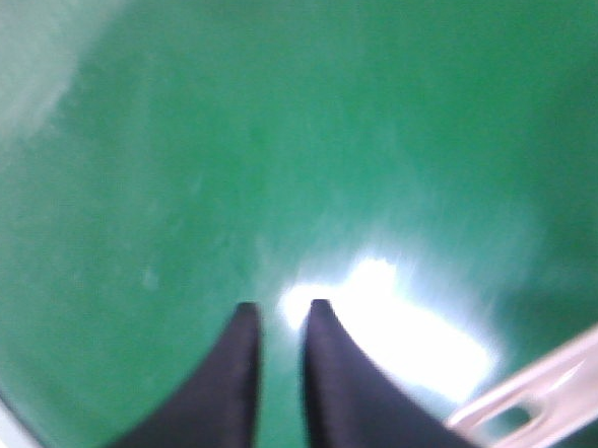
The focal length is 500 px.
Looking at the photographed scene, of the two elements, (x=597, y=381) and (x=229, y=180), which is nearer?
(x=597, y=381)

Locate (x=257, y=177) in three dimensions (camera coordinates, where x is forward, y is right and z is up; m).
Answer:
(0.422, -0.036, 0.039)

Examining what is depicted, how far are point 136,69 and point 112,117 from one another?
0.184ft

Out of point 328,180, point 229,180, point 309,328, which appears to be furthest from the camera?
point 229,180

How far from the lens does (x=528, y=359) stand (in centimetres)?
30.9

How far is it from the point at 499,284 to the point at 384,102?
0.507 ft

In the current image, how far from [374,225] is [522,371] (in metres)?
0.130

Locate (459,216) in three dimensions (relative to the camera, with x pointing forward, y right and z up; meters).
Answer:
(0.337, 0.106, 0.005)

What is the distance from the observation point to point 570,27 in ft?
1.078

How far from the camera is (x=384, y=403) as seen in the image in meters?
0.076

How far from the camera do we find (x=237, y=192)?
42.9 centimetres

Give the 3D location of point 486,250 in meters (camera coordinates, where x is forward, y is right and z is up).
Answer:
(0.325, 0.119, -0.017)

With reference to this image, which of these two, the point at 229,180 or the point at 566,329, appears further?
the point at 229,180

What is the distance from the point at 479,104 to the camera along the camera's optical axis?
34.6 centimetres

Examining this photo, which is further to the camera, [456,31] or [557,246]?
[456,31]

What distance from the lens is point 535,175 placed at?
32.1cm

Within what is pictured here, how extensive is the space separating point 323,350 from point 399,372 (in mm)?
186

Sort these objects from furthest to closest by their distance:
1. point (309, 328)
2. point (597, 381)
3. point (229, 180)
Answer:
1. point (229, 180)
2. point (597, 381)
3. point (309, 328)

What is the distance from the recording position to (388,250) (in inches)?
14.03

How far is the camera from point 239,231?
421 millimetres

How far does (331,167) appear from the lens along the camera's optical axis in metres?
0.392

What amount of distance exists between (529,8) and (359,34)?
121 mm

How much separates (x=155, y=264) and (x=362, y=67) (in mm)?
249
